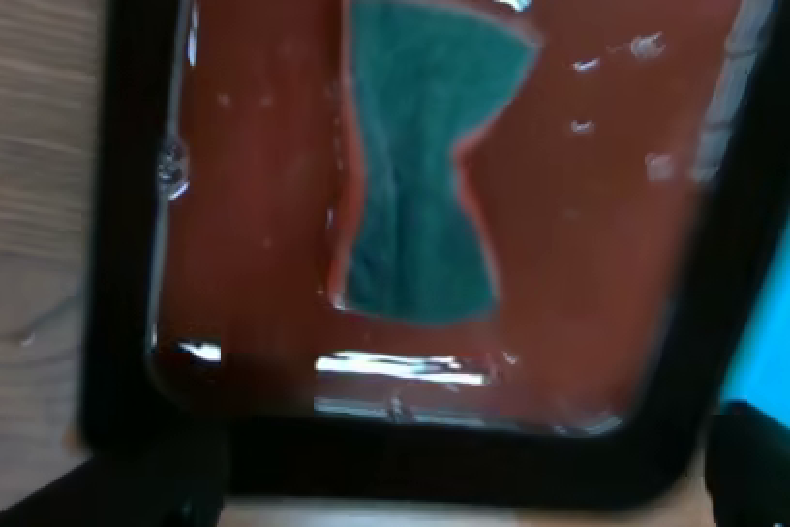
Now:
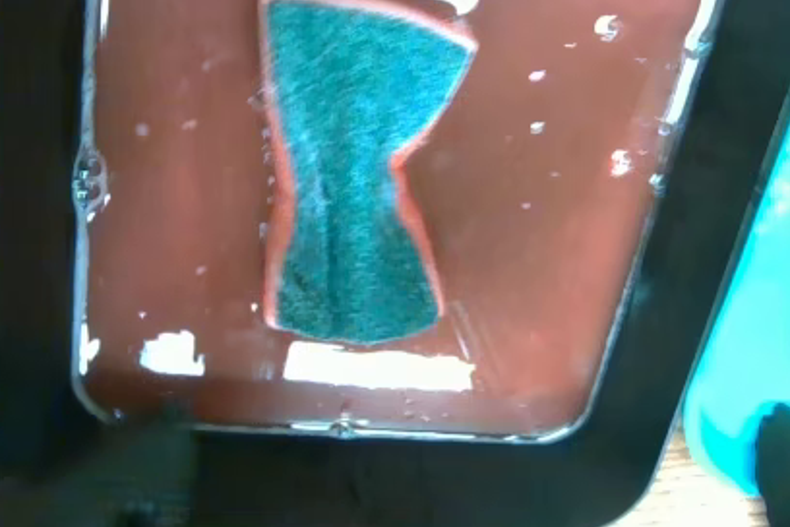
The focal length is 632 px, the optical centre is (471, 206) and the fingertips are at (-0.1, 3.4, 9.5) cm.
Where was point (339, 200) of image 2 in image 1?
[409, 186]
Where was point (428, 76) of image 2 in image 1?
[494, 71]
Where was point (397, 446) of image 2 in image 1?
[447, 434]
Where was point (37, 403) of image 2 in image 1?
[118, 377]
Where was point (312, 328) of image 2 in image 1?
[378, 308]
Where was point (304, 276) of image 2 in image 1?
[373, 257]
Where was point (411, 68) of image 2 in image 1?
[479, 62]
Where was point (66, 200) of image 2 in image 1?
[151, 184]
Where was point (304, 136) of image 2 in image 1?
[378, 125]
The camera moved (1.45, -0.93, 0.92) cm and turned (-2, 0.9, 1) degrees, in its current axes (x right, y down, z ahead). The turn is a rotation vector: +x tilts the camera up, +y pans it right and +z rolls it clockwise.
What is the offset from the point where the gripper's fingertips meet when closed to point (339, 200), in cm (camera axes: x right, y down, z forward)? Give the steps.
In image 1: (409, 186)
Lens distortion: small
Corrected for the turn = (409, 186) rotated by (2, -0.9, -1) degrees = (398, 165)
Parallax in x = 398 − 339 = 59 px
Pixels from centre = 398 − 471 = -73 px
Depth = (focal length × move right − pixels from centre × move ahead) ÷ parallax = (632 × 1.45 − (-73) × 0.92) ÷ 59 = (916.4 − (-67.16)) ÷ 59 = 983.56 ÷ 59 = 16.7 cm
Right of the camera = (x − centre x) × depth ÷ focal length = (339 − 471) × 16.7 ÷ 632 = -3.5 cm
Down from the camera = (y − centre y) × depth ÷ focal length = (200 − 206) × 16.7 ÷ 632 = -0.2 cm
From the fingertips = (right, down, depth) − fingertips = (-3.5, -0.2, 16.7) − (-0.1, 3.4, 9.5) = (-3.4, -3.6, 7.2) cm
If I closed now, would that point be between the fingertips? no
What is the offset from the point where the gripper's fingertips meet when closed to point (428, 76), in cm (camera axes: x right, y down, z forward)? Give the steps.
In image 1: (494, 71)
Lens distortion: small
Corrected for the turn = (494, 71) rotated by (2, -0.9, -1) degrees = (482, 48)
Parallax in x = 482 − 428 = 54 px
Pixels from centre = 482 − 471 = 11 px
Depth = (focal length × move right − pixels from centre × move ahead) ÷ parallax = (632 × 1.45 − 11 × 0.92) ÷ 54 = (916.4 − 10.12) ÷ 54 = 906.28 ÷ 54 = 16.8 cm
Right of the camera = (x − centre x) × depth ÷ focal length = (428 − 471) × 16.8 ÷ 632 = -1.1 cm
Down from the camera = (y − centre y) × depth ÷ focal length = (76 − 206) × 16.8 ÷ 632 = -3.5 cm
From the fingertips = (right, down, depth) − fingertips = (-1.1, -3.5, 16.8) − (-0.1, 3.4, 9.5) = (-1.0, -6.9, 7.3) cm
If I closed now, would that point be between the fingertips? no
